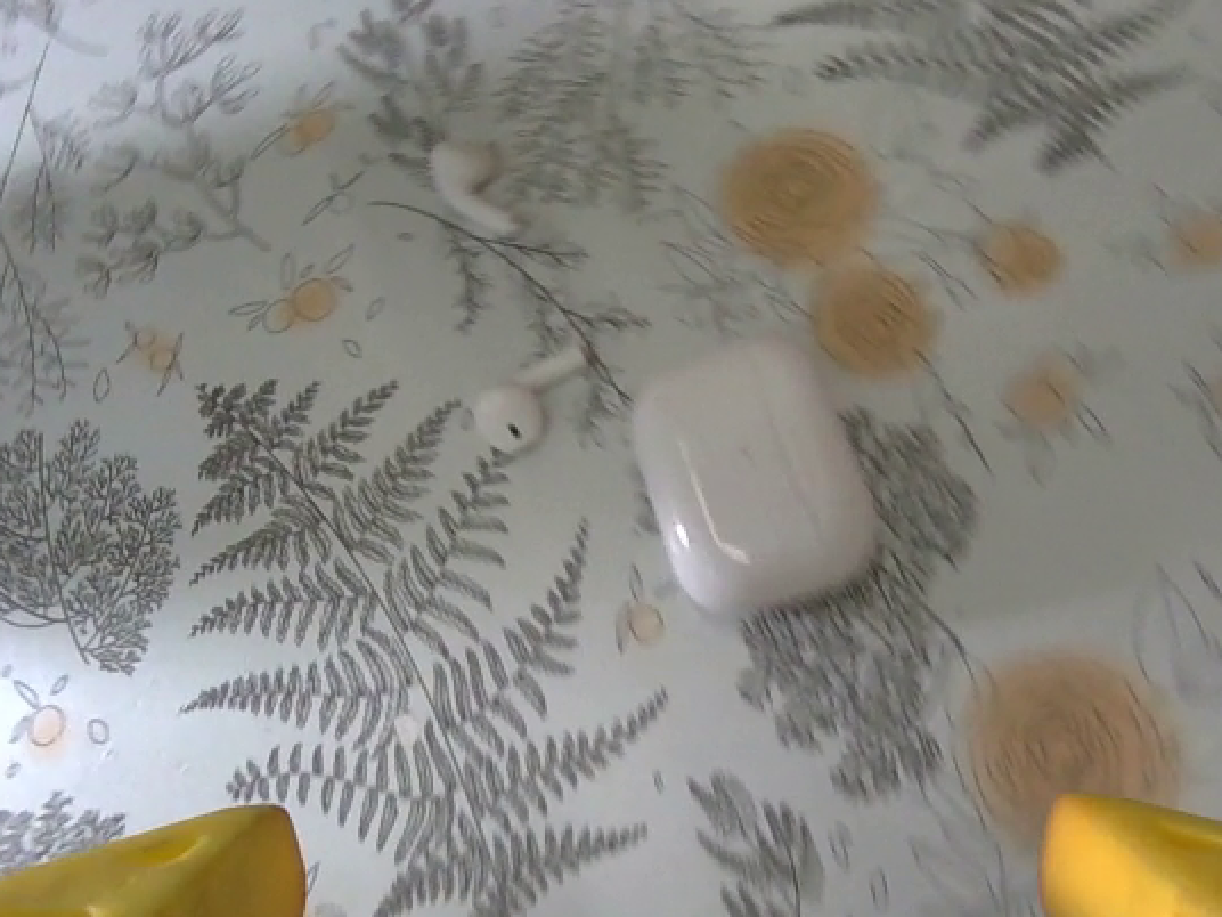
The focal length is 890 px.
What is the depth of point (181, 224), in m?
0.249
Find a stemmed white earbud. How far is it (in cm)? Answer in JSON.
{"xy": [463, 165], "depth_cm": 23.8}
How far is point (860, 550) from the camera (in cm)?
18.4
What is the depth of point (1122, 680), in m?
0.184
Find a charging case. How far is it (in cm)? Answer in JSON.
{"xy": [748, 461], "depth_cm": 18.6}
